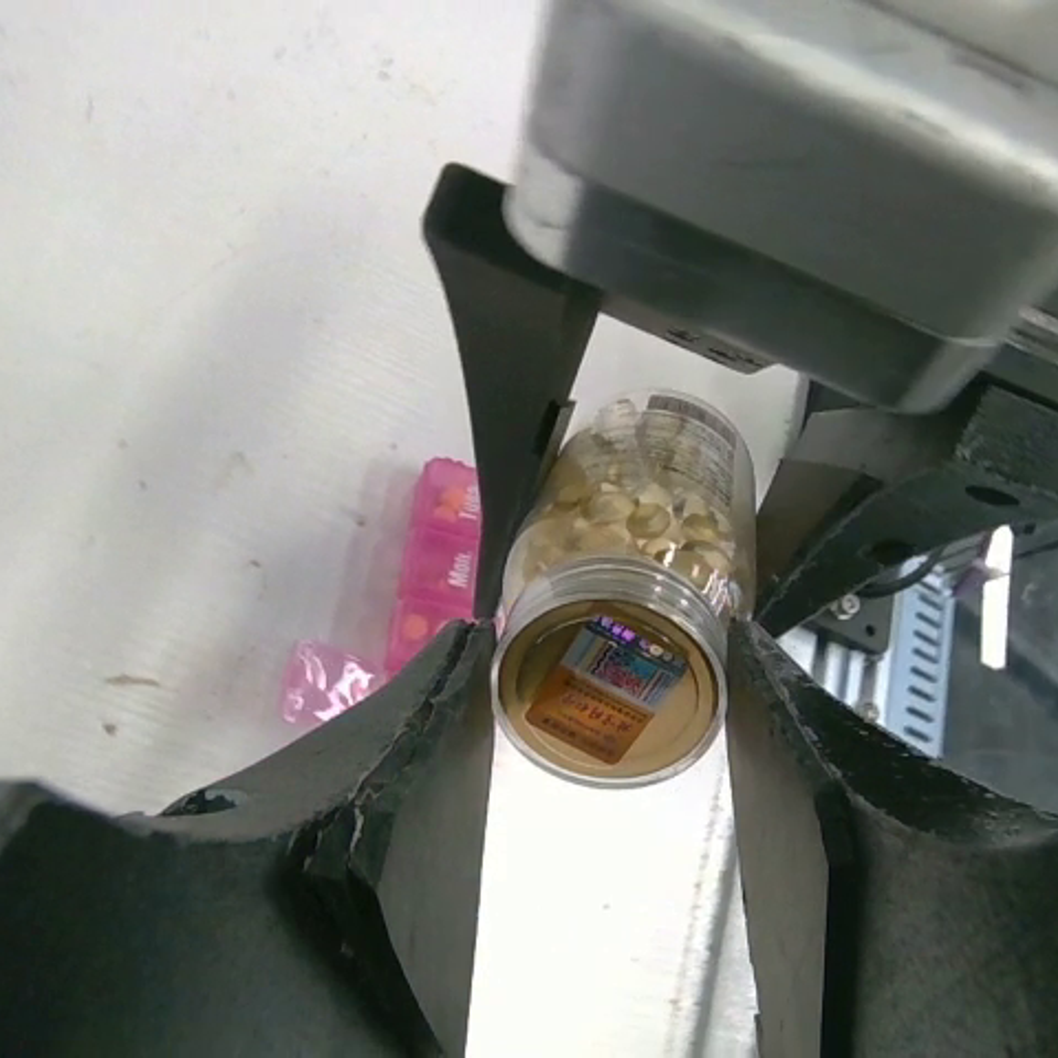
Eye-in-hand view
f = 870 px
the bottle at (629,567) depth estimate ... 0.15 meters
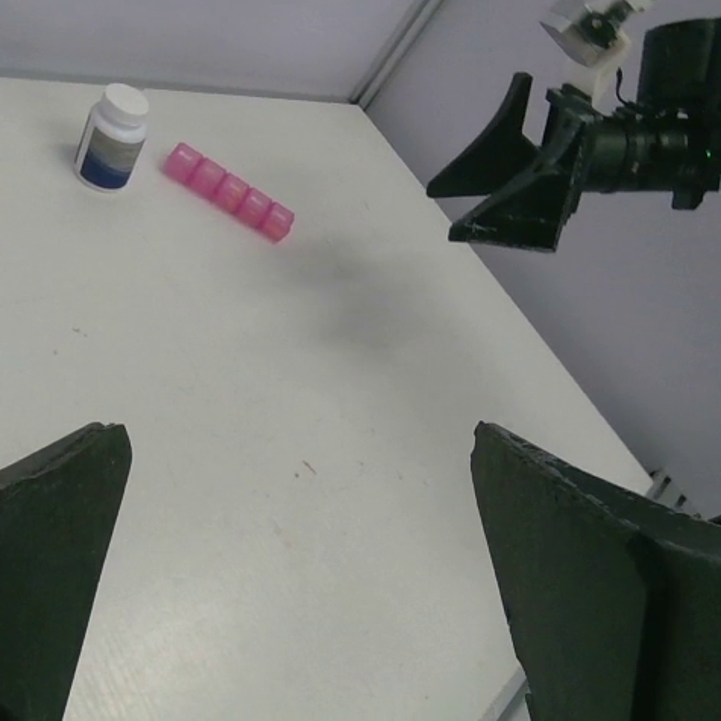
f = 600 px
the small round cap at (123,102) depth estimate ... 0.50 meters
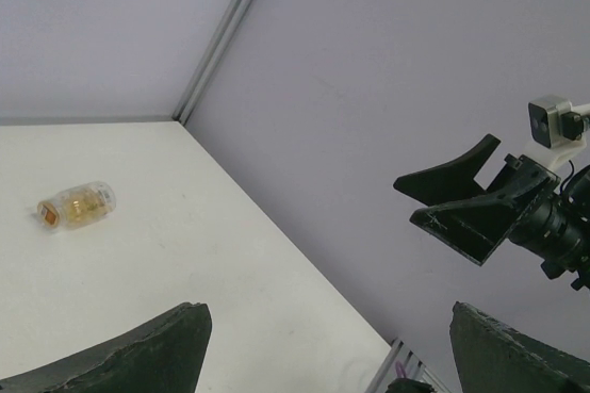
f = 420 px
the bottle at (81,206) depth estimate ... 0.59 meters
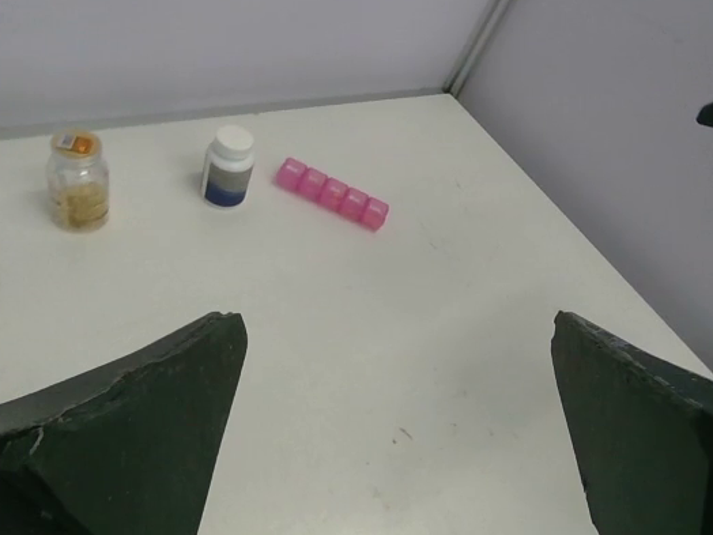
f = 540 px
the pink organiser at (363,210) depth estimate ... 0.66 meters
